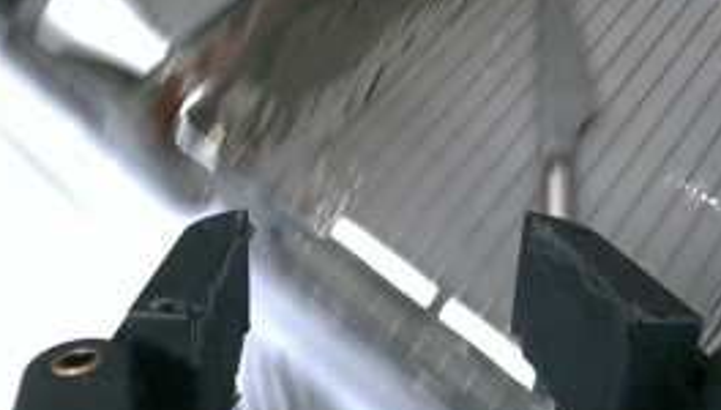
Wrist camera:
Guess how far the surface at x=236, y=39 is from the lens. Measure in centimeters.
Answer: The surface at x=236, y=39 sits about 18.9 cm away.
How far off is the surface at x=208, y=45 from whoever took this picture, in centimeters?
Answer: About 18.1 cm.
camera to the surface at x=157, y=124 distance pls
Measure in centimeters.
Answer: About 18.8 cm.
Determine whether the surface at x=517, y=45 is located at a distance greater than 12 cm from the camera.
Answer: Yes.
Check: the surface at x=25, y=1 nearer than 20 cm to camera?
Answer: No.
